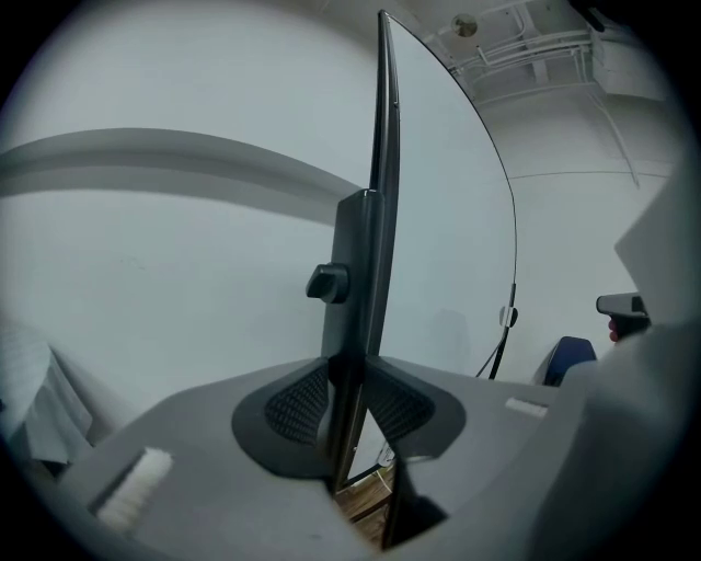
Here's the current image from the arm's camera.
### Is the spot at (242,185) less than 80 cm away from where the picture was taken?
Yes

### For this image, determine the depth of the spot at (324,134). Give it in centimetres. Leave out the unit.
50.8

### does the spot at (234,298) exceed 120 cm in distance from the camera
No

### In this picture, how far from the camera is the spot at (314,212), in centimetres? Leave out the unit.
68.6

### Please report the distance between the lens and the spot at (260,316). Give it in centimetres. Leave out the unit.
57.3

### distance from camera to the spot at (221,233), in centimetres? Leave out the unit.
46.7

